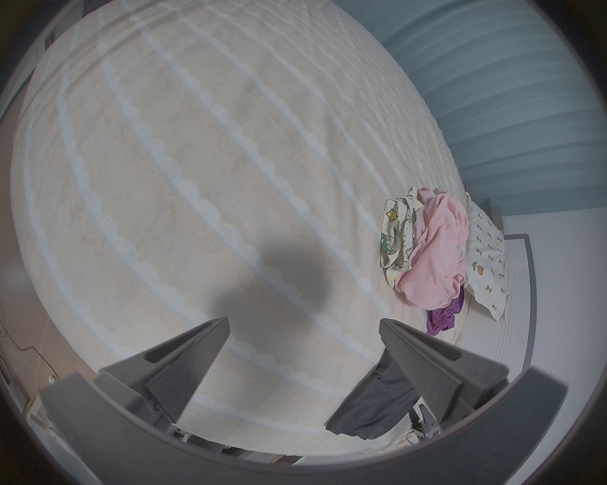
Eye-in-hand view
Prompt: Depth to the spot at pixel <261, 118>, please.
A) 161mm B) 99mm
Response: A)

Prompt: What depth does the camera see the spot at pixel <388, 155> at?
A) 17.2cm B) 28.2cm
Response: B)

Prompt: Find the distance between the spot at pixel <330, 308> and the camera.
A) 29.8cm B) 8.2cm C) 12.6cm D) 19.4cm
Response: D)

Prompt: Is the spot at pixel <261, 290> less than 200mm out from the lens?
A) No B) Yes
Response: B)

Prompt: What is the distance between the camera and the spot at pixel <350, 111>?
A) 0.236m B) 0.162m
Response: A)

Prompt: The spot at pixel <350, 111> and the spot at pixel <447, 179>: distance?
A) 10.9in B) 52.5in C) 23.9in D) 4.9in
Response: C)

